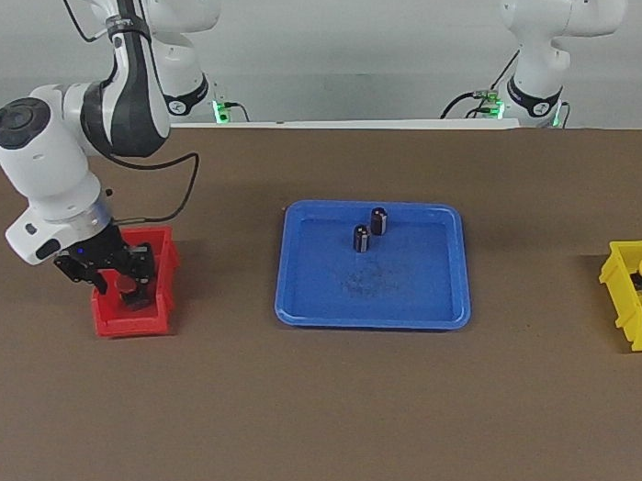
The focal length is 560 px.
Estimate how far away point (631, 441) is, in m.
0.858
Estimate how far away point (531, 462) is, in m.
0.841
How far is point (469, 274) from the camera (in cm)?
101.2
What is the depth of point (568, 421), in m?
0.877
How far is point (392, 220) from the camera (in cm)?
109.0
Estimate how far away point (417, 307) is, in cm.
99.0
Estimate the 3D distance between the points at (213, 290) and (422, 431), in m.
0.431
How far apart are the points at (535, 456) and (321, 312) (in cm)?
40.6
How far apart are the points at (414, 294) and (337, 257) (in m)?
0.158
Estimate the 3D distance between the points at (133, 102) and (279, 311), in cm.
41.4
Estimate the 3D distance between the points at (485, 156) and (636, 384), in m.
0.535
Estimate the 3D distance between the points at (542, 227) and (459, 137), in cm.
28.1
